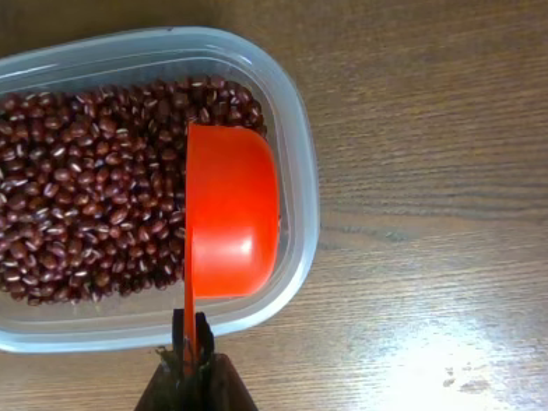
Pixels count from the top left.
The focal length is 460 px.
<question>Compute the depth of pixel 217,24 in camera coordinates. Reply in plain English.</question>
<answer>Estimated at 229 mm.</answer>
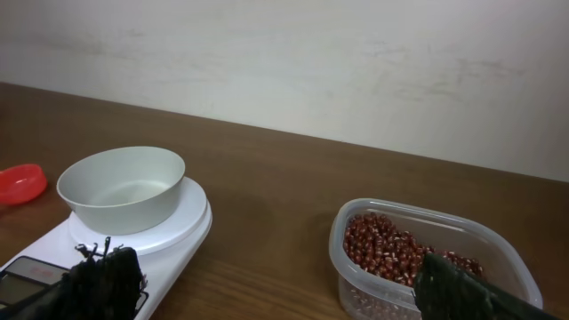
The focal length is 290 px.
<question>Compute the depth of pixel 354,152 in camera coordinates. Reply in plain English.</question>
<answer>Estimated at 581 mm.</answer>
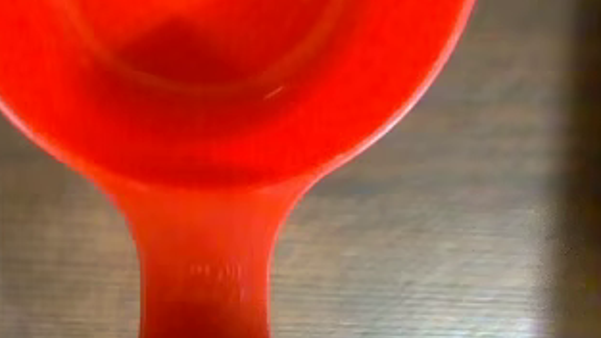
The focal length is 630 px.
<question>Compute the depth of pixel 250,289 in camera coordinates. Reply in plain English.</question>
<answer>Estimated at 87 mm.</answer>
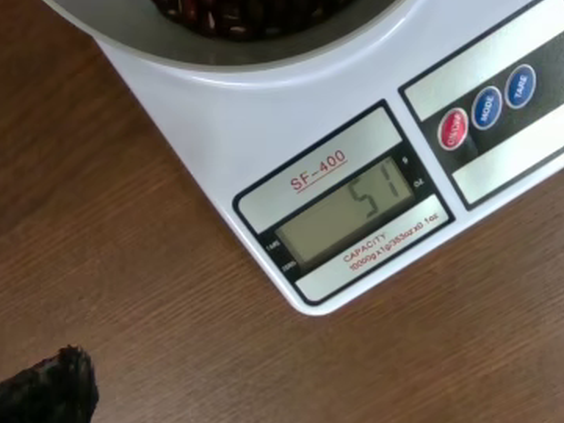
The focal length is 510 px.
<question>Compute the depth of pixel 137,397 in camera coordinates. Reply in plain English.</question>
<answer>Estimated at 239 mm.</answer>
